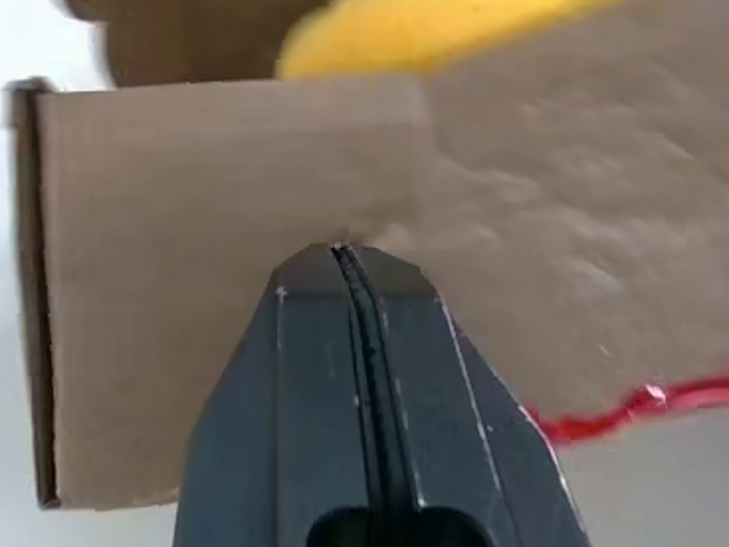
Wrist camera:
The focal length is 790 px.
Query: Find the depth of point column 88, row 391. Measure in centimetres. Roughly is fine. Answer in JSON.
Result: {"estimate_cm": 10}
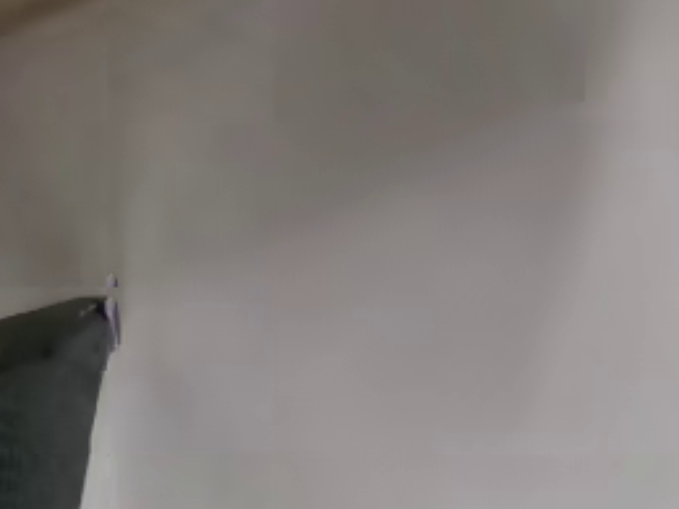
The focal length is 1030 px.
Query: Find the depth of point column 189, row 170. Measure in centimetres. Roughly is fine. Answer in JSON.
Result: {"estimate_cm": 11}
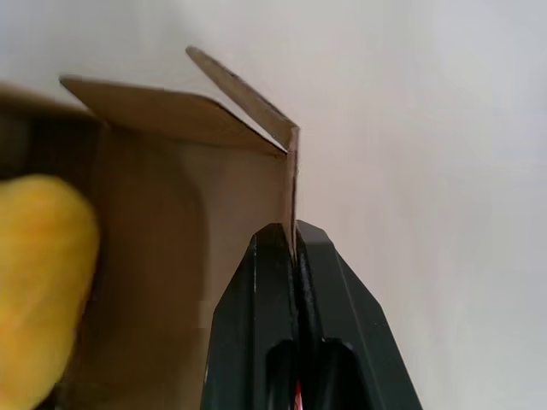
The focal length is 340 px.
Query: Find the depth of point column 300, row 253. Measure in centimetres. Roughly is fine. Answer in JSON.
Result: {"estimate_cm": 7}
